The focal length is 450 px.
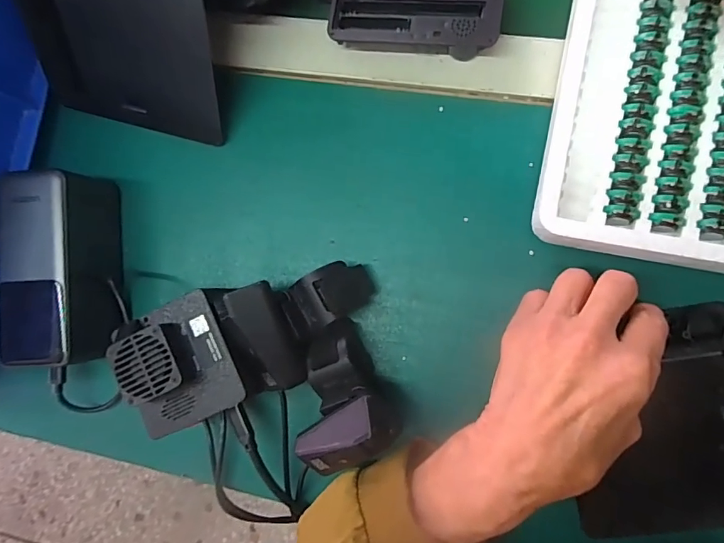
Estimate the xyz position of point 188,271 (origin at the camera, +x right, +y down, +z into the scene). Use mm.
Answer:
(-127, 0, 345)

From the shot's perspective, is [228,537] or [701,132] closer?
[701,132]

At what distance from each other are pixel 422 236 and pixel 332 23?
0.500ft

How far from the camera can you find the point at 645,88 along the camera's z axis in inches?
9.45

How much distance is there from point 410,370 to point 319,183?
146 millimetres

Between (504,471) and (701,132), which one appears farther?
(701,132)

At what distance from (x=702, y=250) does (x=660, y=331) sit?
54 mm

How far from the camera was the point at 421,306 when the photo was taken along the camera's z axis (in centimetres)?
29.8

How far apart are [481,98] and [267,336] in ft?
0.689

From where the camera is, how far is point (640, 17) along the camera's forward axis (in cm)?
24.5

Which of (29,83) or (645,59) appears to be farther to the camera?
(29,83)

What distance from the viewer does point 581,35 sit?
9.54 inches

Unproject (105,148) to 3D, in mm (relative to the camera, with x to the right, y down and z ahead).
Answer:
(-191, -92, 358)

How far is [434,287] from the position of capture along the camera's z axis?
0.972 feet

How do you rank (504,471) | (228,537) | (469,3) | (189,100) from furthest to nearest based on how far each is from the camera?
(228,537) > (189,100) > (469,3) > (504,471)

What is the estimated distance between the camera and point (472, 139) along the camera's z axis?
29.5 cm

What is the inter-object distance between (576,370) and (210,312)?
0.702 ft

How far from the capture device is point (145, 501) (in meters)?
1.251

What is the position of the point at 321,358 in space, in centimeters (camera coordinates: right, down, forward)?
(-2.4, 5.5, 28.8)

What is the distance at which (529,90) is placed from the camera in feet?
0.940

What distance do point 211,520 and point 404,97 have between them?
122.9 centimetres

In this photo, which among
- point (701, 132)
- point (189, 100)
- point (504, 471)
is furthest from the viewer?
point (189, 100)

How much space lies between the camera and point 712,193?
22.8 cm
